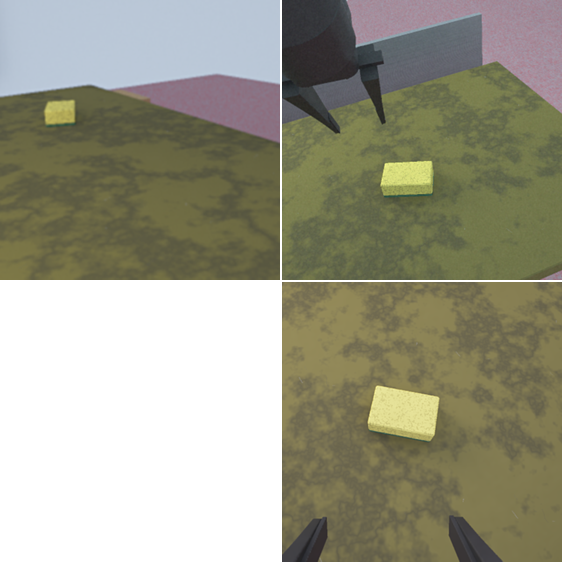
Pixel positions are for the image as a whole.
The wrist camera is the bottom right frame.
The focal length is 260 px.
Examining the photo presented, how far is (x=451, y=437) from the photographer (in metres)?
0.439

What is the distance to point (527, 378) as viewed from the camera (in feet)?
1.646

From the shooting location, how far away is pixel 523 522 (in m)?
0.411

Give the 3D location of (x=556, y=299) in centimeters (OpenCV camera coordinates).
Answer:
(27.6, -25.7, 58.2)

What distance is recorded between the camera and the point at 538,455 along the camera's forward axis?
453 millimetres

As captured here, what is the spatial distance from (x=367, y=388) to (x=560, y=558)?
0.392 metres

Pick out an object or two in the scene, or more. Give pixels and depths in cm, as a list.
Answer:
- sponge (403, 413): 40.1 cm

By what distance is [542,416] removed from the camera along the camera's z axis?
0.479m

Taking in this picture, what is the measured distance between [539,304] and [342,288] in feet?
1.335

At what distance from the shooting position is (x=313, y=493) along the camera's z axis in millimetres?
375

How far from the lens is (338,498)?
1.242ft

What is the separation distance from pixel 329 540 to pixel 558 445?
1.287 feet

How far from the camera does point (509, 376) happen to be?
0.498 meters

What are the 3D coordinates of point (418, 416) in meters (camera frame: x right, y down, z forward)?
(-0.006, -0.008, 0.403)
